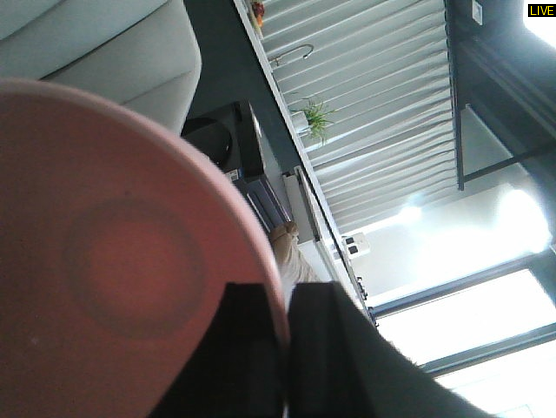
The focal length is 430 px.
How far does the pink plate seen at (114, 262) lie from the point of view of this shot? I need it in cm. approximately 16 cm
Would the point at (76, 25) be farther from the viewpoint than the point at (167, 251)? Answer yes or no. yes
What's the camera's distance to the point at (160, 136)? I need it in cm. approximately 10 cm
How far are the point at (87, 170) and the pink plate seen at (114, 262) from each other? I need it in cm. approximately 4 cm
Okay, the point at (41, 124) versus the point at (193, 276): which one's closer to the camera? the point at (41, 124)
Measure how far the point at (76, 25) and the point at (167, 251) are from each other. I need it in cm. approximately 93 cm
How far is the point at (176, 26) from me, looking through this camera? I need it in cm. approximately 102 cm
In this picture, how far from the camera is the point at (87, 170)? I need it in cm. approximately 14 cm
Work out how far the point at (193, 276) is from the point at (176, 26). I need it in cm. approximately 99 cm
